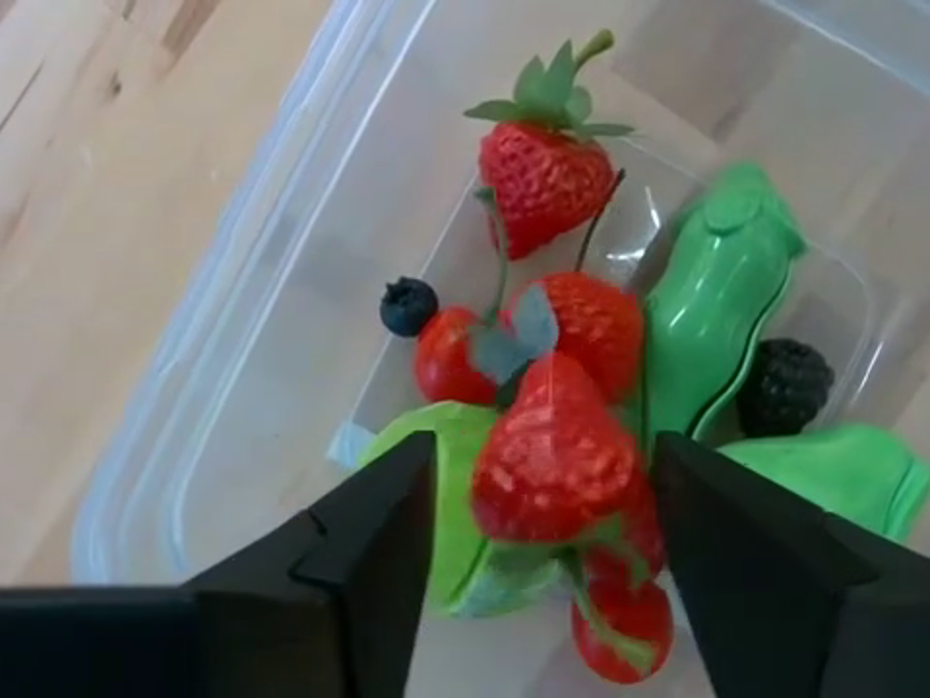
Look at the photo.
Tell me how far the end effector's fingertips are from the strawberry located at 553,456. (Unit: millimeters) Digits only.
10
